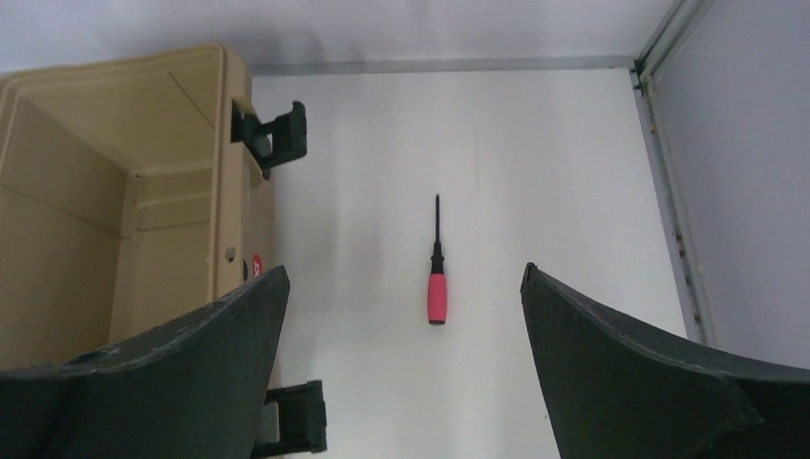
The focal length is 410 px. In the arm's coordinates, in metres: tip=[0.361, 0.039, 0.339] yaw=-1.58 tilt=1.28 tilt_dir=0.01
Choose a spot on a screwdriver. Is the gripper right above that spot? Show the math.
Screwdriver: at (436, 282)
Going straight down, the gripper lands at: (425, 357)
Gap right in the picture ≈ 0.014 m
Gap up in the picture ≈ 0.079 m
Picture right, in the arm's axes = (cos(yaw), sin(yaw)) = (cos(-1.58), sin(-1.58)) = (-0.009, -1.000)
Picture up, in the arm's axes = (-sin(yaw), cos(yaw)) = (1.000, -0.009)
Move = gap right × picture right + gap up × picture up = 0.014 × (-0.009, -1.000) + 0.079 × (1.000, -0.009) = (0.079, -0.015) m
Goal = tip + move = (0.361, 0.039) + (0.079, -0.015) = (0.440, 0.024) m
Length of the move = √(0.079² + (-0.015)²) = 0.080 m
Lined up (within 0.02 m)? 0.080 ≥ 0.02, so no
